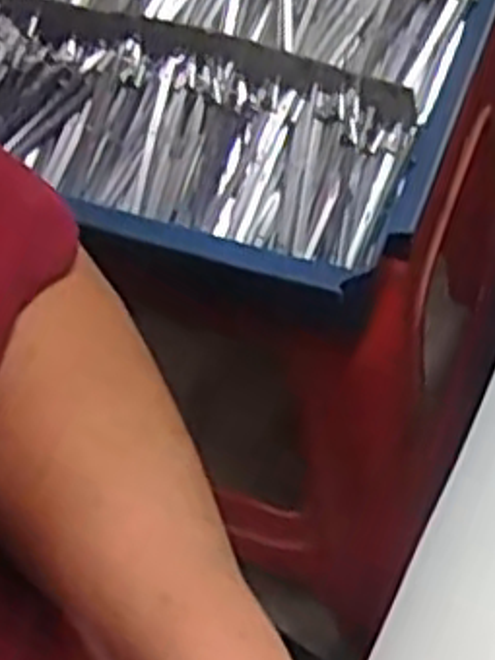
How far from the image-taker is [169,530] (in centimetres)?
30.1

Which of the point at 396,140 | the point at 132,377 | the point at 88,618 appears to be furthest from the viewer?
the point at 396,140

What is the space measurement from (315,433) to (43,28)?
0.914 ft

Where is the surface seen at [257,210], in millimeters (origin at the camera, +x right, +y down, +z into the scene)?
(5, -60, 551)

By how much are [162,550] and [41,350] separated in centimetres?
7.8

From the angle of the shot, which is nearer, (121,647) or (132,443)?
(121,647)

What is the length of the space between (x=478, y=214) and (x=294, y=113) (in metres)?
0.484

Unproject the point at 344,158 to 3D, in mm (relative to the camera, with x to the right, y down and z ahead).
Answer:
(47, -83, 530)

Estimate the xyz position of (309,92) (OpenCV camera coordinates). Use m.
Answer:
(0.030, -0.115, 0.530)

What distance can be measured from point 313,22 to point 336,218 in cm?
12.8

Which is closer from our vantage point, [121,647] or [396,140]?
[121,647]

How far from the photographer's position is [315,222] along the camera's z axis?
1.786 feet

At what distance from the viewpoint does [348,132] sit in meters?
0.527

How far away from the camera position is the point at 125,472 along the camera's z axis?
0.312 metres

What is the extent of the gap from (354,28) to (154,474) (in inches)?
14.13

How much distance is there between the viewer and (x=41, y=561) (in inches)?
12.17

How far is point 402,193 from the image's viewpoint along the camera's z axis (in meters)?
0.541

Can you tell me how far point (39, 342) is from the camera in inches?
13.34

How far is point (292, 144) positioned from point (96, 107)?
0.102 metres

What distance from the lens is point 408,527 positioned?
66.5 centimetres

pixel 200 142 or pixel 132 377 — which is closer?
pixel 132 377

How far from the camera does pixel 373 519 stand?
669mm

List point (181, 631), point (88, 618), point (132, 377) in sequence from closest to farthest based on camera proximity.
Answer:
point (181, 631) < point (88, 618) < point (132, 377)
